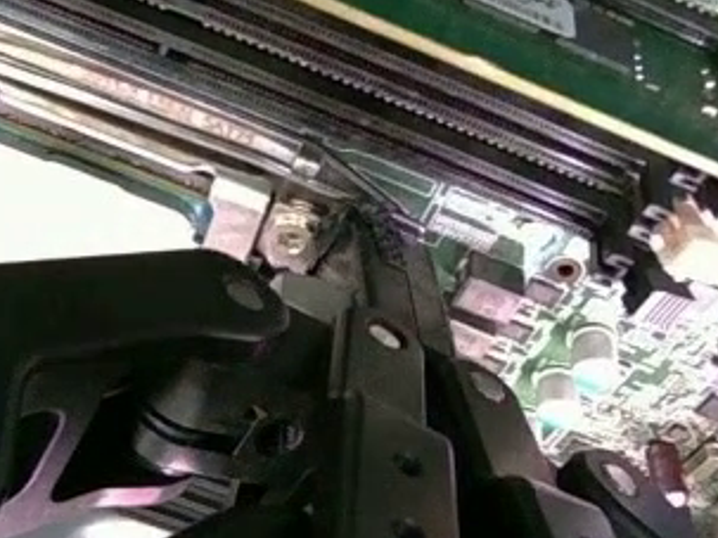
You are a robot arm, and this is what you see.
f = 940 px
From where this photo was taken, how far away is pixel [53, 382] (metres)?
Roughly 0.091 metres
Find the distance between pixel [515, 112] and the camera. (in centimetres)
Roughly 13.7 centimetres
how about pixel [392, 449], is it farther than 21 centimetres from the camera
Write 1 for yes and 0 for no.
0
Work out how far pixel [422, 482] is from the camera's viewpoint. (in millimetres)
Roughly 92 millimetres
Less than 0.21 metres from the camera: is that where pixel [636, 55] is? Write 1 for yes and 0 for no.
1
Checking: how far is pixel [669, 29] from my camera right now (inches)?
Roughly 4.9 inches
